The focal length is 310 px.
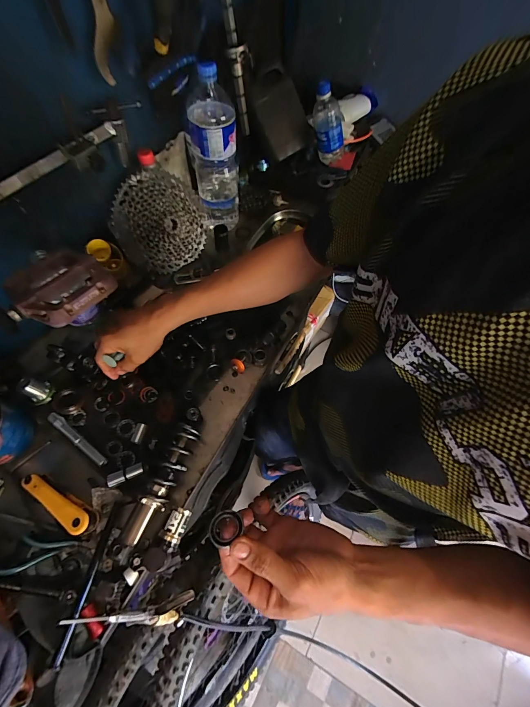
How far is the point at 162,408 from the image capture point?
557mm

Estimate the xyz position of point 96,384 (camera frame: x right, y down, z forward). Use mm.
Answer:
(-307, 57, 563)

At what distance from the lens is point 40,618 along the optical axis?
0.397 metres

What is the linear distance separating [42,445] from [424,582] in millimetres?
580

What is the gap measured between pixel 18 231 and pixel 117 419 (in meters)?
0.343

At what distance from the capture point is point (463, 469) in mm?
242

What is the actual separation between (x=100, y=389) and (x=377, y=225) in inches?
20.59

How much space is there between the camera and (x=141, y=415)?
1.822 feet

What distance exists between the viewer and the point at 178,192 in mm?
649

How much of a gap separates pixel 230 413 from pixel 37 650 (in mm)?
384

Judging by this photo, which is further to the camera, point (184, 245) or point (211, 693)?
point (211, 693)

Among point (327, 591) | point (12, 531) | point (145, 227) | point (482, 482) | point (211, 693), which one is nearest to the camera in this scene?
point (482, 482)

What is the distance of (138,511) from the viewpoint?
447 millimetres

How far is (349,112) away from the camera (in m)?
0.845

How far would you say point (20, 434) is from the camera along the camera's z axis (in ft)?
1.623

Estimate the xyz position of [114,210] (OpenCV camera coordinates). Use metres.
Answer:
(-0.288, -0.275, 0.596)

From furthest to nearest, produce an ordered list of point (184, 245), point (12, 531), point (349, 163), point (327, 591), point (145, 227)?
point (349, 163)
point (184, 245)
point (145, 227)
point (12, 531)
point (327, 591)

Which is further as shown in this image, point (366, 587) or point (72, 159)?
point (72, 159)

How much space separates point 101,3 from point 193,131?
0.624 feet

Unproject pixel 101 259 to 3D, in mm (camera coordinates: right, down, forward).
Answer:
(-320, -184, 608)

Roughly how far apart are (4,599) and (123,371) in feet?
1.076

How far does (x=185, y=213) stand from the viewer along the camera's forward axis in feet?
2.173
